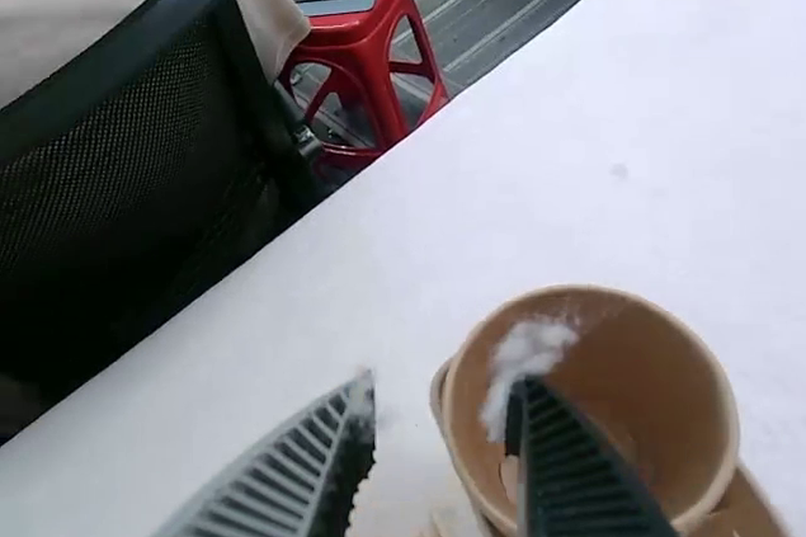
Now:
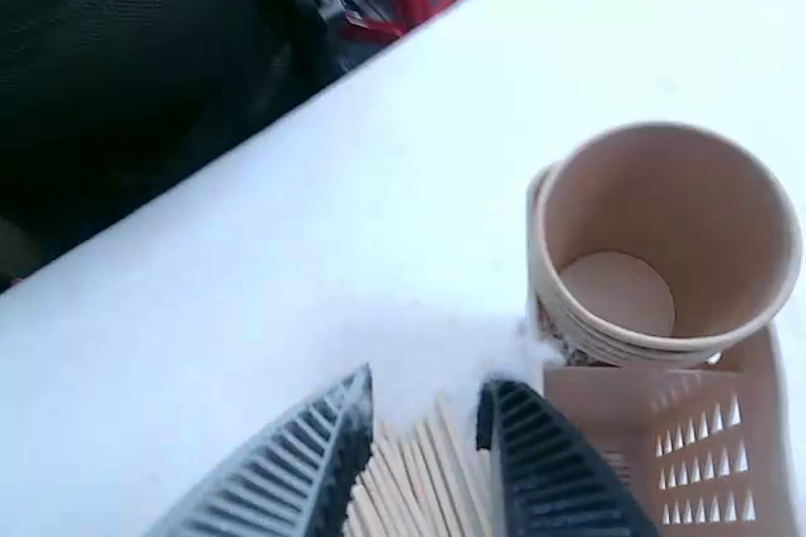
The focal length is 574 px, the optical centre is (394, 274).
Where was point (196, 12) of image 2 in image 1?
[174, 163]
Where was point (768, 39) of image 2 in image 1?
[705, 114]
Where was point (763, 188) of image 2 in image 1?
moved
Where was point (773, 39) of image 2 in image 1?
[710, 113]
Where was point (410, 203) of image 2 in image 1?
[387, 311]
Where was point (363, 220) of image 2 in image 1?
[343, 333]
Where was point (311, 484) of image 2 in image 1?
on the gripper
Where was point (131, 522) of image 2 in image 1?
out of view
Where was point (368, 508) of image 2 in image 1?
out of view
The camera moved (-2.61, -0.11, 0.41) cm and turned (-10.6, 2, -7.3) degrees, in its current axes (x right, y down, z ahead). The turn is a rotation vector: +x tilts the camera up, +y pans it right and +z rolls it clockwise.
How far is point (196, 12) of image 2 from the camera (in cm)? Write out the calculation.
Same point in image 1: (174, 163)
Lens distortion: small
Without the rotation = (174, 163) rotated by (10.6, -2, 7.3) degrees = (161, 14)
Disparity in x = 161 - 196 = -35 px
Pixels from centre = 161 - 394 = -233 px
Depth = (focal length * move right - pixels from centre * move ahead) / disparity = (574 * (-2.61) - (-233) * 0.41) / (-35) = (-1498.14 - (-95.53)) / (-35) = -1402.61 / (-35) = 40.1 cm
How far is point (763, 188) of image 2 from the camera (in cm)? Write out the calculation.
Same point in image 1: it moved, so can't triangulate
Estimated depth ~ 19.1 cm
